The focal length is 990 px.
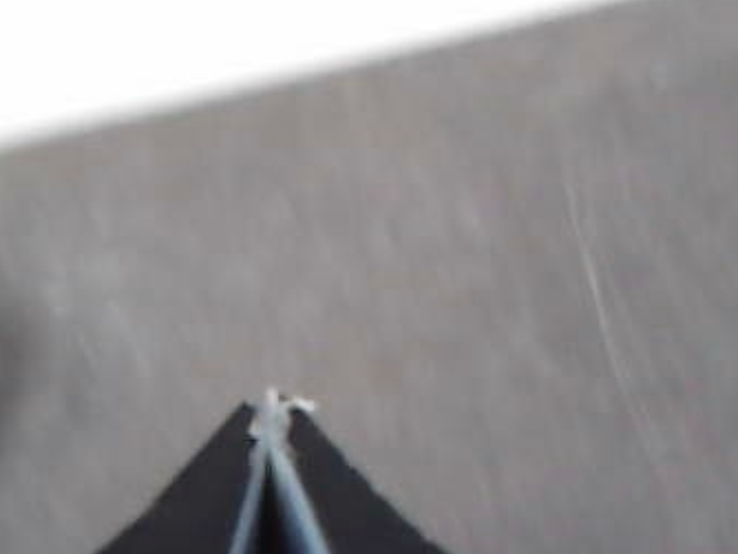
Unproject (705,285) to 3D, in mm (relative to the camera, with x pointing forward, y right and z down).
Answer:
(444, 144, 3)

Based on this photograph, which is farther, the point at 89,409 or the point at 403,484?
the point at 89,409

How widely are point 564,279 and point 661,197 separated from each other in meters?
0.083

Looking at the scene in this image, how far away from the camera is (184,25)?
72.3 cm

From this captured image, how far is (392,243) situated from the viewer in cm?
52.5

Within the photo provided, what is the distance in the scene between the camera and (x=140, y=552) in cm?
8.8

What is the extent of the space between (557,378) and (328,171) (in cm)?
25.8

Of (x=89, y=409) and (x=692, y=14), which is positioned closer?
(x=89, y=409)

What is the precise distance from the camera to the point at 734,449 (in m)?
0.360

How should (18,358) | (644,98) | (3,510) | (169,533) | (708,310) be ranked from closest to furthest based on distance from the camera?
1. (169,533)
2. (3,510)
3. (708,310)
4. (18,358)
5. (644,98)

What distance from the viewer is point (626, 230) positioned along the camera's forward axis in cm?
49.4

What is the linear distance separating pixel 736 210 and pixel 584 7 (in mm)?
322

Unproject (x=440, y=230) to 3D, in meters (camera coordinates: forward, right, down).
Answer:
(0.527, 0.037, -0.025)

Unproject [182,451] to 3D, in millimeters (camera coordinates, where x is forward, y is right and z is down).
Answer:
(411, -77, 72)

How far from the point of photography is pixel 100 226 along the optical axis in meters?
0.611

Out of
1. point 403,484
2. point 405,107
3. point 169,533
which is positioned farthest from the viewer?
point 405,107

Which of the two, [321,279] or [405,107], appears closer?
[321,279]

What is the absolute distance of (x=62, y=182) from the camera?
0.687 metres

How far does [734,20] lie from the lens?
708mm

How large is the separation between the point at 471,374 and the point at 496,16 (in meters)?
0.413

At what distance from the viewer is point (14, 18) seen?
0.701 m

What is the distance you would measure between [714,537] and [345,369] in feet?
0.542

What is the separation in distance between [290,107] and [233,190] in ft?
0.454
